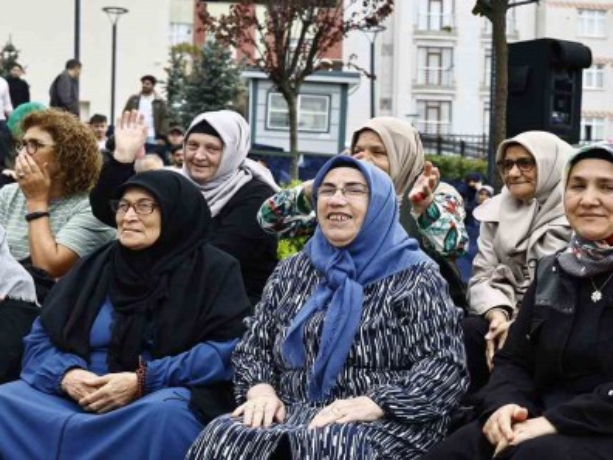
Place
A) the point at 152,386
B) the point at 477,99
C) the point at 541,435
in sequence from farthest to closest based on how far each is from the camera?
the point at 477,99 → the point at 152,386 → the point at 541,435

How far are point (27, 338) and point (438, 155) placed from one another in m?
31.0

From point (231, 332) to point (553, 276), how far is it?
55.3 inches

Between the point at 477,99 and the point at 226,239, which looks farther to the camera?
the point at 477,99

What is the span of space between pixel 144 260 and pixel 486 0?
10.7 metres

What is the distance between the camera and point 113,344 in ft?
17.7

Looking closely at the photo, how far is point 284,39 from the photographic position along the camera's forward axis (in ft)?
80.1

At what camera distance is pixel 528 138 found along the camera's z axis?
19.9 ft

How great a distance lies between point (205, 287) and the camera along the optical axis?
18.0 feet

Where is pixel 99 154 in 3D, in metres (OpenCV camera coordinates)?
(-0.97, -0.36, 6.70)

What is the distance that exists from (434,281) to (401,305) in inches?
6.4

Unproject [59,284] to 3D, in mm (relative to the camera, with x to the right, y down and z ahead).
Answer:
(-970, 213, 5595)

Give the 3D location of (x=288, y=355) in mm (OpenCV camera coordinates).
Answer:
(-64, 453, 5110)

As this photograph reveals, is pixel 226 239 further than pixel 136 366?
Yes

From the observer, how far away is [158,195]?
545 cm

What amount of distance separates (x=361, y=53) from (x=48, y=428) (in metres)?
54.9

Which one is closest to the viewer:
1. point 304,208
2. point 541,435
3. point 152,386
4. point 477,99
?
point 541,435

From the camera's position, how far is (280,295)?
525 centimetres

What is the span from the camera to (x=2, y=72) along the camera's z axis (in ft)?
115

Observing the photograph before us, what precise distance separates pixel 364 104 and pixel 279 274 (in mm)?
52278

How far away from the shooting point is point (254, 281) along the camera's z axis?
21.5ft

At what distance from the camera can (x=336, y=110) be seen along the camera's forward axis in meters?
31.5
